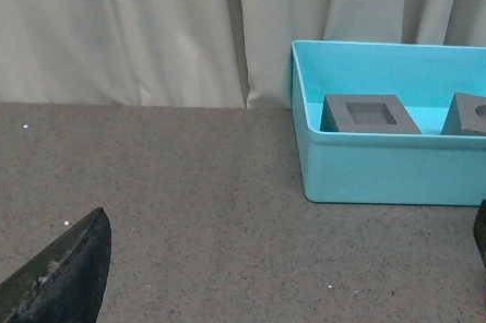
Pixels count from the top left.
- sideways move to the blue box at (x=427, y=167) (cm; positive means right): +18
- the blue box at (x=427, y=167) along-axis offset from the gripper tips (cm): 29
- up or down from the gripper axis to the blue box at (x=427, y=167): down
